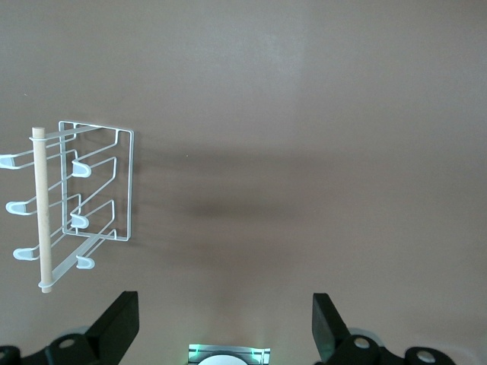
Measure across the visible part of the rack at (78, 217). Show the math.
Real span ≈ 27.1 cm
Opposite edges: (66, 121), (66, 271)
Span in pixels = 271 - 121 = 150 px
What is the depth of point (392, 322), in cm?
68.5
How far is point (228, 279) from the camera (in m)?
0.646
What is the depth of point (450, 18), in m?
0.500
